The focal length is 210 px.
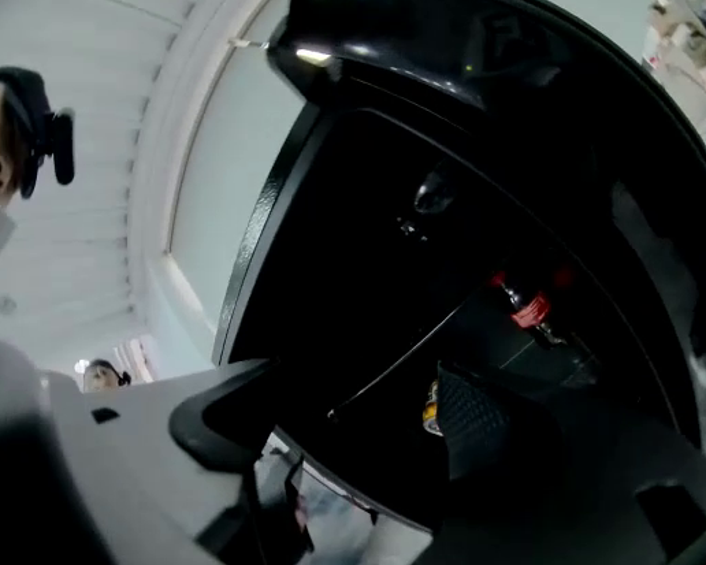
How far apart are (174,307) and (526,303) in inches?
76.85

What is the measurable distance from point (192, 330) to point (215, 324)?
18.0cm

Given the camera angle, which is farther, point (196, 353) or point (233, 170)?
point (196, 353)

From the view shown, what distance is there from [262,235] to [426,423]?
38.6cm

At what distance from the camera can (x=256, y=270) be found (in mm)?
164

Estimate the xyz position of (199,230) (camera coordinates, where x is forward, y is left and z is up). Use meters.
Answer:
(1.224, 1.079, 0.346)

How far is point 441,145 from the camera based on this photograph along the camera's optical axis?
0.280 ft

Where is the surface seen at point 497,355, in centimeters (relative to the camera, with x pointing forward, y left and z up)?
(33.7, -27.3, -14.2)

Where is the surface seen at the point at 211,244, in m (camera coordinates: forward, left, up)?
(1.185, 0.928, 0.237)

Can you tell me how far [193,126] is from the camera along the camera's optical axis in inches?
39.23

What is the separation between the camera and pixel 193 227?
4.108 feet

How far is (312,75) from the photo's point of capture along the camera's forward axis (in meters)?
0.090

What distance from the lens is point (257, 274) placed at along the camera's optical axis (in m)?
0.165

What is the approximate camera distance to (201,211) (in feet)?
3.817

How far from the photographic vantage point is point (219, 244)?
1.141 m

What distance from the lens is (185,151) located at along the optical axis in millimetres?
1085

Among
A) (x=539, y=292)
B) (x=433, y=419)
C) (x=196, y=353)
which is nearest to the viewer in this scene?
(x=539, y=292)

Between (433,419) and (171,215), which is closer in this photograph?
(433,419)

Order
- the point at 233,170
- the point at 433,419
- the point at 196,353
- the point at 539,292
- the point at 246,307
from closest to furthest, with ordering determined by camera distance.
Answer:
the point at 246,307, the point at 539,292, the point at 433,419, the point at 233,170, the point at 196,353

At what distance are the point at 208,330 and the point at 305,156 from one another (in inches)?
66.33

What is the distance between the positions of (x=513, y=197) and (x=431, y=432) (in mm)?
407

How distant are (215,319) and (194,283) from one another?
1.140 ft

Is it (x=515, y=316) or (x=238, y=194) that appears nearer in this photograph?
(x=515, y=316)
